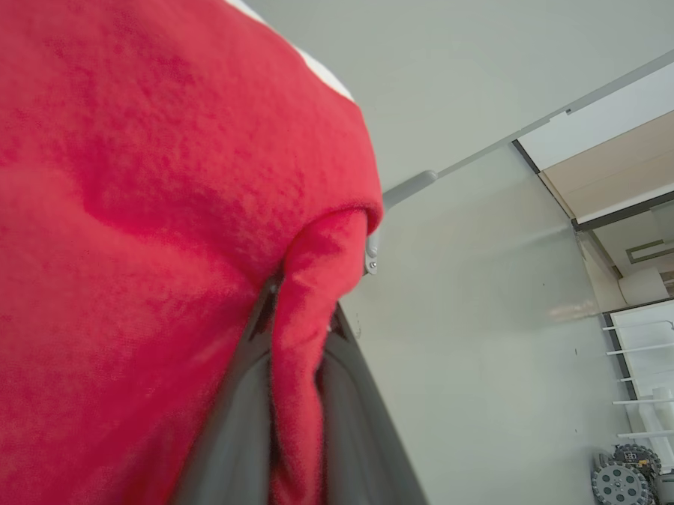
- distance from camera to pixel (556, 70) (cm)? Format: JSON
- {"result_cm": 66}
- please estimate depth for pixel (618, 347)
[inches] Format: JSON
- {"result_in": 125}
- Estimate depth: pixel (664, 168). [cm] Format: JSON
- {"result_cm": 332}
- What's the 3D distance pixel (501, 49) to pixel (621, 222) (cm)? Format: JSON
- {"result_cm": 394}
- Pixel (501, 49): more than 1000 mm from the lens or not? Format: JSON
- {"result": false}
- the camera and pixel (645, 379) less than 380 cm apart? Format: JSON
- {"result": true}
